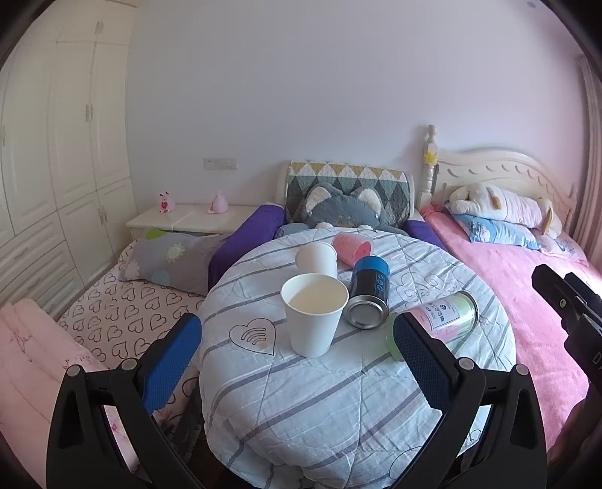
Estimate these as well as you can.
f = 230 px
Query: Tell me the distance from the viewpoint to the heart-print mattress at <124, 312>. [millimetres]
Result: 822 millimetres
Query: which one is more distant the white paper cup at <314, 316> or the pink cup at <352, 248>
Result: The pink cup
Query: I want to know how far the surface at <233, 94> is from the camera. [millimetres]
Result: 1154 millimetres
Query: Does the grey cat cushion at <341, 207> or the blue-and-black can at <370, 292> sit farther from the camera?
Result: The grey cat cushion
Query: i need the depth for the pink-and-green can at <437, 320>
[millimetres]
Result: 231 millimetres
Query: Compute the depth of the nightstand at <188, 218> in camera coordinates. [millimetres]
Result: 1323 millimetres
